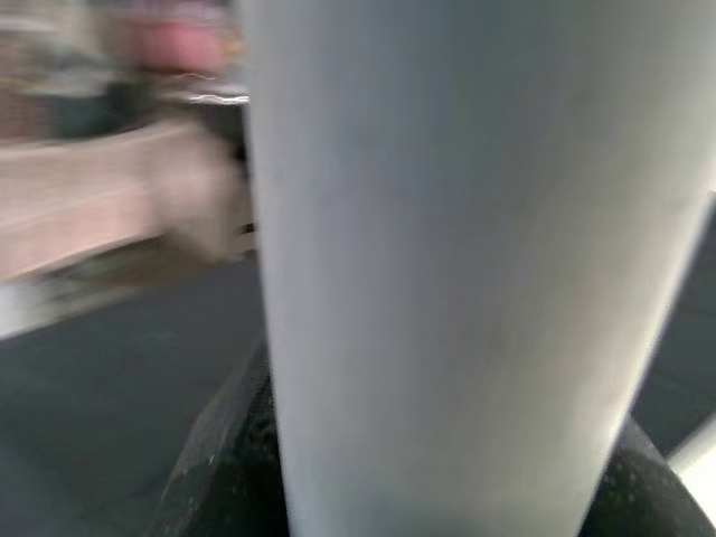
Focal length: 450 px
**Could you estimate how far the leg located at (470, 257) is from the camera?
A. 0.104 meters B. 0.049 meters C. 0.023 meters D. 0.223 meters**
B. 0.049 meters

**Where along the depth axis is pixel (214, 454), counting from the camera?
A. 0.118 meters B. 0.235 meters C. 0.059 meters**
C. 0.059 meters

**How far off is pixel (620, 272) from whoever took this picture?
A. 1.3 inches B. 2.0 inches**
B. 2.0 inches

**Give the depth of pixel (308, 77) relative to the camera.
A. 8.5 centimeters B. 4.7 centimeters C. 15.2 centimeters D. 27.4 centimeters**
B. 4.7 centimeters

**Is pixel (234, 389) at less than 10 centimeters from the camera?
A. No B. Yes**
B. Yes

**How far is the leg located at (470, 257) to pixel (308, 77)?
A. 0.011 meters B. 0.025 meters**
B. 0.025 meters

